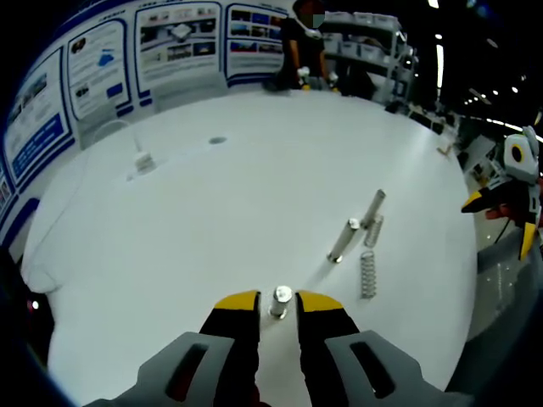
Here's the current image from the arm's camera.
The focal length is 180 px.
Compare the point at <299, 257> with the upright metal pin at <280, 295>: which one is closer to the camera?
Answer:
The upright metal pin at <280, 295>.
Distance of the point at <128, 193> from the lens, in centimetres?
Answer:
24.0 centimeters.
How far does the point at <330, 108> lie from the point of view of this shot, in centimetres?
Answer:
71.3 centimeters.
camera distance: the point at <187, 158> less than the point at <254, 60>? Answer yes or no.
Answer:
Yes.
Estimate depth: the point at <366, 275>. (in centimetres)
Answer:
16.5 centimeters.
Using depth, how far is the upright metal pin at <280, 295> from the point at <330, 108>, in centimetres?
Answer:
83.9 centimeters.
